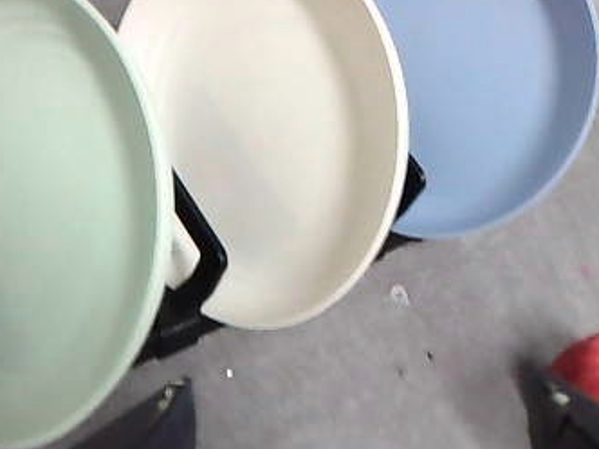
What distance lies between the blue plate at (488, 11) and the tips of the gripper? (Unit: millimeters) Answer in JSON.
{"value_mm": 416}
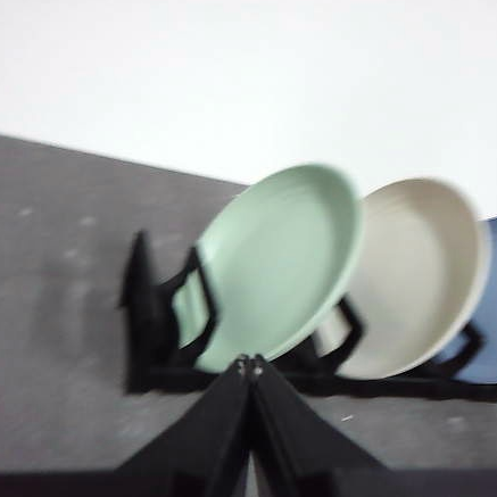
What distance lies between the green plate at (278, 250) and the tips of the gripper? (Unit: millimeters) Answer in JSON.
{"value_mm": 334}
